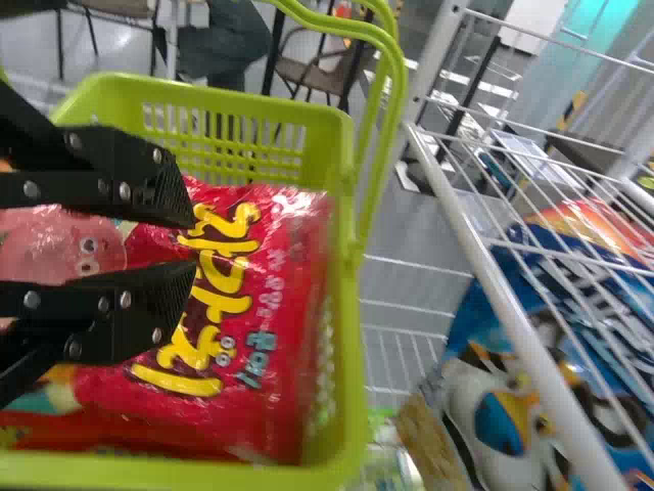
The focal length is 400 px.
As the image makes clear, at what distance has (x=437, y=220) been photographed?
219.7cm

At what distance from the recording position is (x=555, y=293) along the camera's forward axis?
33.1cm

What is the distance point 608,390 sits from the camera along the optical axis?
0.267 meters

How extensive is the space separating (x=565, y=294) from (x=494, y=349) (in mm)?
76

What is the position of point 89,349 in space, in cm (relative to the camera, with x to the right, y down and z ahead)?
(-7.5, 3.3, 12.4)

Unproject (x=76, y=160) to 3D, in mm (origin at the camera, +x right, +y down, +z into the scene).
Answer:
(-79, -26, 123)

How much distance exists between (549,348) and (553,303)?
0.123ft

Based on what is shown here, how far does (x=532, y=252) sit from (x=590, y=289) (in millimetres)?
52

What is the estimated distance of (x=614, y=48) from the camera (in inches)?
71.15

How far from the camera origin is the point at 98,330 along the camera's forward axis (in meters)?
0.127

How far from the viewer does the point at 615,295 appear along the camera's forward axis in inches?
12.17

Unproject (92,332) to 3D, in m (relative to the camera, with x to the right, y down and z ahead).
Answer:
(-0.075, 0.028, 0.126)

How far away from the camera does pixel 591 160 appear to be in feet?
3.730

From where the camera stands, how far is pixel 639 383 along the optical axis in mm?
259

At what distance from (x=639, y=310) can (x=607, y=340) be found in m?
0.037

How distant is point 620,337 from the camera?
0.288 m
